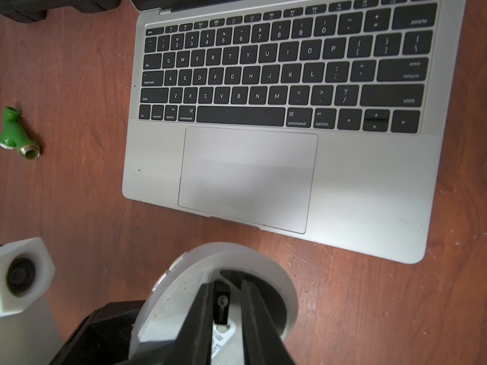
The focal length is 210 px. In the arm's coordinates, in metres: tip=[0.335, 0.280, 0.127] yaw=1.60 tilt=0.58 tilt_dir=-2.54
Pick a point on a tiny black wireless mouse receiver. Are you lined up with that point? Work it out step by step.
Tiny black wireless mouse receiver: at (221, 303)
Spot straight below the gripper: (230, 295)
Error right in the picture ≈ 0.000 m
Error up in the picture ≈ 0.002 m
Picture right, in the arm's axes = (cos(yaw), sin(yaw)) = (cos(1.60), sin(1.60)) = (-0.029, 1.000)
Picture up, in the arm's axes = (-sin(yaw), cos(yaw)) = (-1.000, -0.029)
Move = error right × picture right + error up × picture up = 0.000 × (-0.029, 1.000) + 0.002 × (-1.000, -0.029) = (-0.002, 0.000) m
Goal = tip + move = (0.335, 0.280) + (-0.002, 0.000) = (0.333, 0.280) m
Length of the move = √((-0.002)² + 0.000²) = 0.002 m
Lined up (within 0.02 m)? 0.002 < 0.02, so yes
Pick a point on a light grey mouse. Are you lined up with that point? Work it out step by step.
Light grey mouse: at (262, 262)
Spot straight below the gripper: (230, 295)
Error right in the picture ≈ 0.015 m
Error up in the picture ≈ 0.015 m
Picture right, in the arm's axes = (cos(yaw), sin(yaw)) = (cos(1.60), sin(1.60)) = (-0.029, 1.000)
Picture up, in the arm's axes = (-sin(yaw), cos(yaw)) = (-1.000, -0.029)
Move = error right × picture right + error up × picture up = 0.015 × (-0.029, 1.000) + 0.015 × (-1.000, -0.029) = (-0.015, 0.015) m
Goal = tip + move = (0.335, 0.280) + (-0.015, 0.015) = (0.320, 0.295) m
Length of the move = √((-0.015)² + 0.015²) = 0.021 m
Lined up (within 0.02 m)? 0.021 ≥ 0.02, so no
